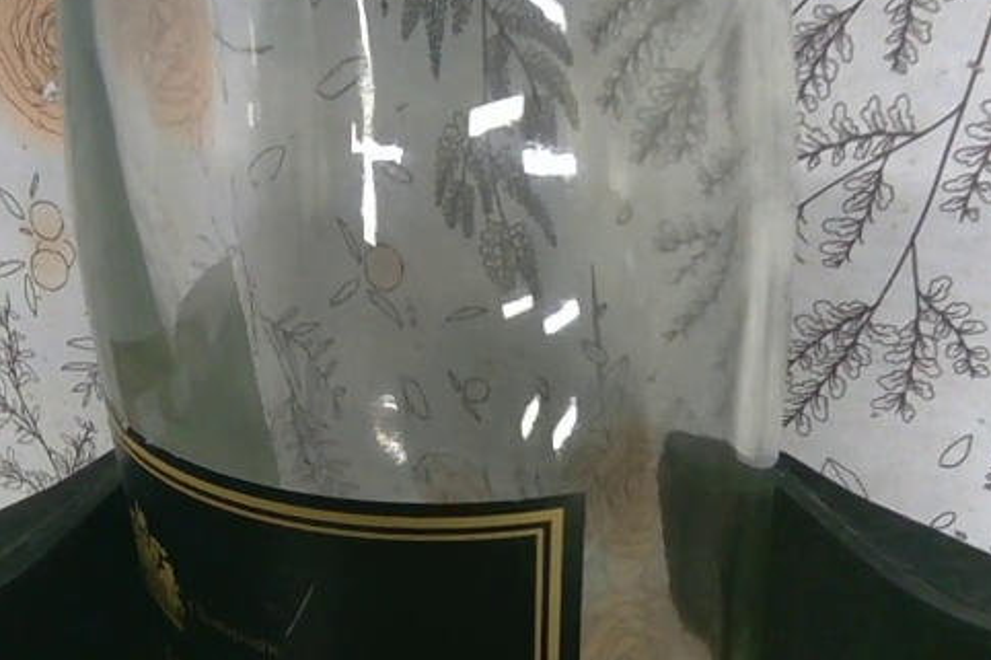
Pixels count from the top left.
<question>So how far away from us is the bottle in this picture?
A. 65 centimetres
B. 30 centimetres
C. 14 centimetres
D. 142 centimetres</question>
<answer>C</answer>
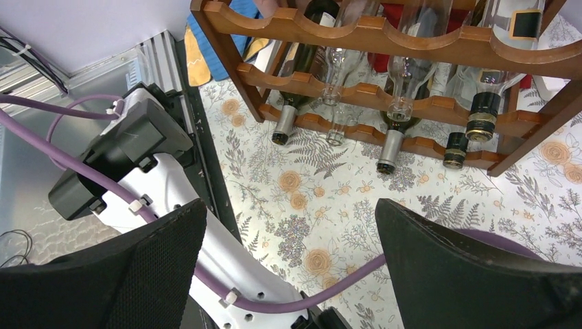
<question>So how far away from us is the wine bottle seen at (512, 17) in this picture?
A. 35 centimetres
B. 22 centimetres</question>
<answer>A</answer>
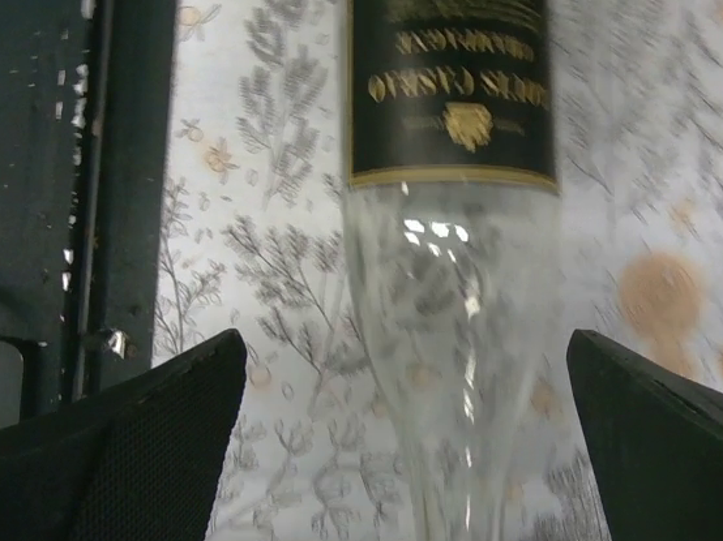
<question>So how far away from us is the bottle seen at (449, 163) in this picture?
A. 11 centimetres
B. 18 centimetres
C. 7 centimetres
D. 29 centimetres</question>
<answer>B</answer>
